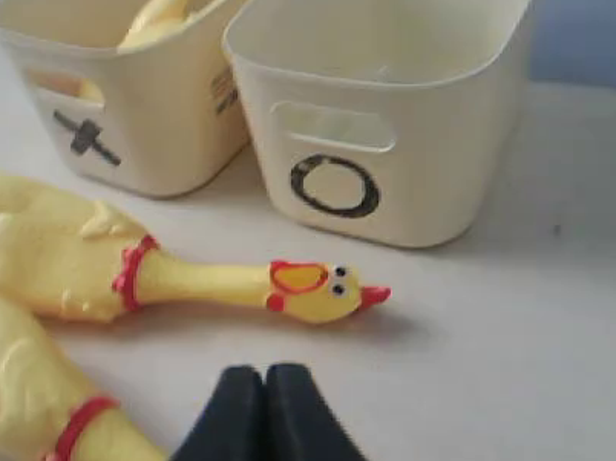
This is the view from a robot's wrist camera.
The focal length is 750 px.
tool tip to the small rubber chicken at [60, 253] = 0.385 m
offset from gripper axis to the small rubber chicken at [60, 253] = left by 0.125 m, down by 0.118 m
